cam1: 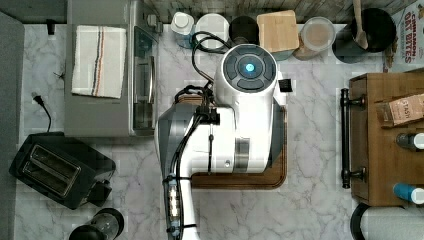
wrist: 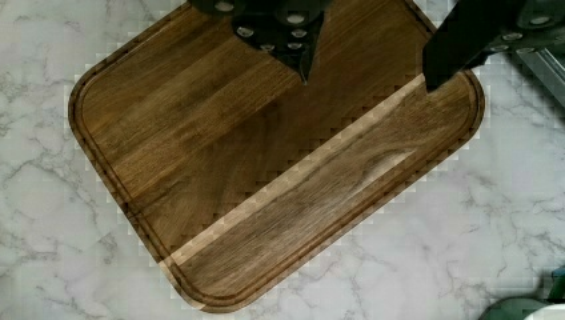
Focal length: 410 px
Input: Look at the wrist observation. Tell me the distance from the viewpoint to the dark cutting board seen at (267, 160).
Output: It's about 441 millimeters away.
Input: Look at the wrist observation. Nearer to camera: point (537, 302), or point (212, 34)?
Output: Point (537, 302) is closer.
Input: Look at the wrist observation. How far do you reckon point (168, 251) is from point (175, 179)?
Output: About 76 millimeters.
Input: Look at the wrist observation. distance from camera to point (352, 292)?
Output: The depth is 432 millimeters.
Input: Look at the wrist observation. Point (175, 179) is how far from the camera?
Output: It's about 443 millimeters away.
